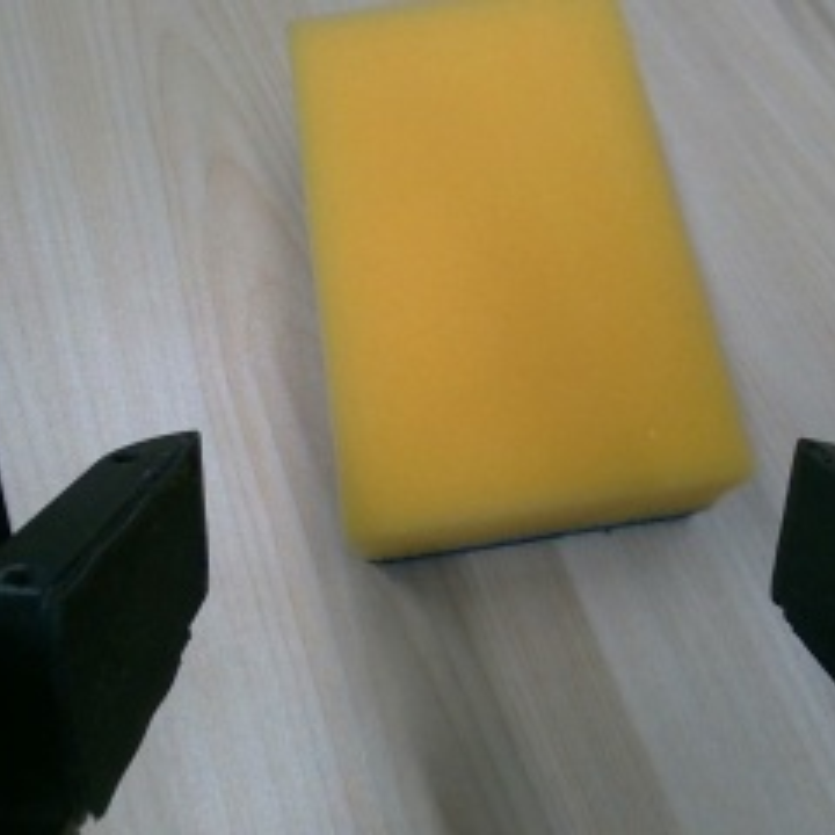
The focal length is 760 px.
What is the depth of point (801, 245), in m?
0.17
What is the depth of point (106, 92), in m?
0.20
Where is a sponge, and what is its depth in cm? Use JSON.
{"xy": [509, 262], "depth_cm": 13.7}
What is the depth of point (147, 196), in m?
0.19
